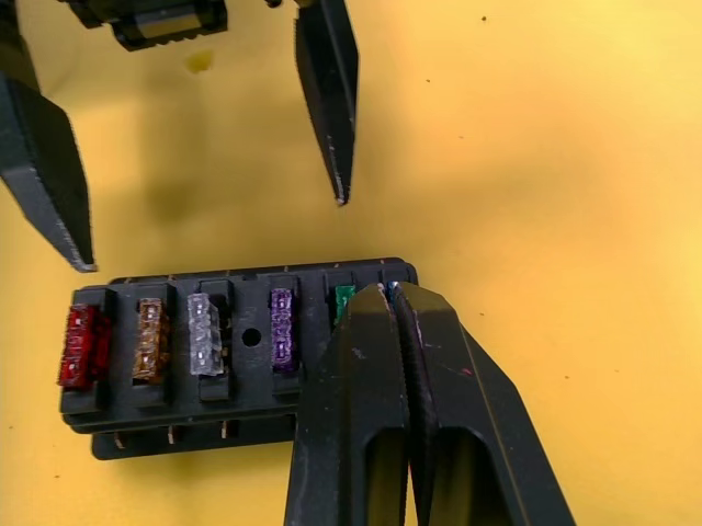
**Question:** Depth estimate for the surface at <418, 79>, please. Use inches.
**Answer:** Around 6.6 inches.

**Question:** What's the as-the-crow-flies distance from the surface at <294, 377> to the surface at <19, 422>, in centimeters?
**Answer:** Around 9.0 centimeters.

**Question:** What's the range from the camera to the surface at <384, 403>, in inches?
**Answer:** Around 2.4 inches.

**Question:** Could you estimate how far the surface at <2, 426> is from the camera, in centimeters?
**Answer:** Around 12.5 centimeters.

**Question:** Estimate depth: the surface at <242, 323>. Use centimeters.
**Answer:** Around 10.9 centimeters.

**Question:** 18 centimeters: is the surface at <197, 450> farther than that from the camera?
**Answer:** No.

